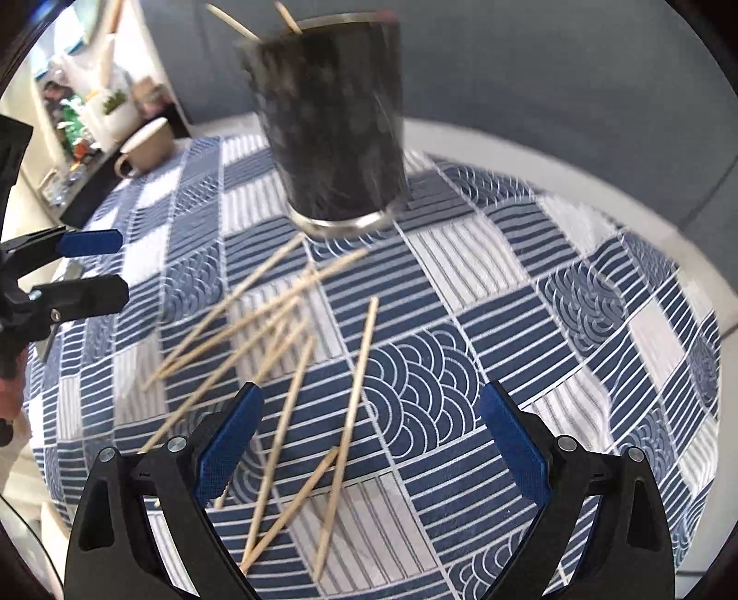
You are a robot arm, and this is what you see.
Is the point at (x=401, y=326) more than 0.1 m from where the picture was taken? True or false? true
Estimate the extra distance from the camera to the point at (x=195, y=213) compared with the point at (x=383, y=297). Roughly 0.070 m farther from the camera.
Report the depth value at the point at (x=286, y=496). It's about 0.137 m away.
